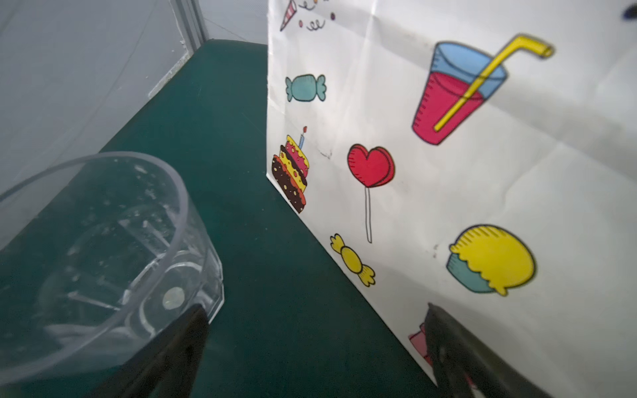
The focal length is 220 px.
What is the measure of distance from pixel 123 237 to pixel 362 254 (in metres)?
0.144

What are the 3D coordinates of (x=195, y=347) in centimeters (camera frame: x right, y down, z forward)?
(-4.7, 5.8, 8.9)

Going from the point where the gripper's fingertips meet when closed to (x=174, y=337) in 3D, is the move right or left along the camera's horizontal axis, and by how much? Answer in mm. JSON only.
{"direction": "left", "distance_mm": 48}

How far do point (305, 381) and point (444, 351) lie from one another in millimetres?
83

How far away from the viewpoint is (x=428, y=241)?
0.314 feet

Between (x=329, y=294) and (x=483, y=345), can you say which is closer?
(x=483, y=345)

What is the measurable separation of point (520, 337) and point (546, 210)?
0.048m

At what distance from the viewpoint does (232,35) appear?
0.369 meters

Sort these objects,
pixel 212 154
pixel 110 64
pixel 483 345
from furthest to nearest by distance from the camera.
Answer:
pixel 110 64
pixel 212 154
pixel 483 345

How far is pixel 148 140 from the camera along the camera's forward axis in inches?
9.25

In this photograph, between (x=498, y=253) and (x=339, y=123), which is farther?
(x=339, y=123)

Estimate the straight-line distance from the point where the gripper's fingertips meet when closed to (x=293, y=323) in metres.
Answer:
0.057

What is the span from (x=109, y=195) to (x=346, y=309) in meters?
0.150

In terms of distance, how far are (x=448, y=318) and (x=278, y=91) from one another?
143 millimetres

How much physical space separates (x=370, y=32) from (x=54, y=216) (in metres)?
0.159

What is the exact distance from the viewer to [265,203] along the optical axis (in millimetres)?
194

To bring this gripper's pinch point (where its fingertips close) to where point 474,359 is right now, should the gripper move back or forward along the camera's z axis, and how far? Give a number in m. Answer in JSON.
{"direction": "back", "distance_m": 0.028}

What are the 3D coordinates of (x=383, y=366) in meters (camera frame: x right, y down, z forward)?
(0.041, 0.097, 0.132)

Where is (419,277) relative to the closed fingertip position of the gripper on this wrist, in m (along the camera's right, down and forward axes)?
(0.050, -0.013, 0.011)

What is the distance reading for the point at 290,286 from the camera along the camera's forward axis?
156mm

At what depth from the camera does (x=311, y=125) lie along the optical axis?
0.434 ft

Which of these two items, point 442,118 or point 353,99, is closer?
point 442,118

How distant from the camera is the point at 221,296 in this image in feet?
0.492

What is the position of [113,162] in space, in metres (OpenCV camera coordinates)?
(-0.096, -0.013, 0.107)

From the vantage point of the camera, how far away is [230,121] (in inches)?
10.08

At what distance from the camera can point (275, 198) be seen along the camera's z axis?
0.197 metres

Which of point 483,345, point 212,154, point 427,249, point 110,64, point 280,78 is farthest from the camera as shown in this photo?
point 110,64
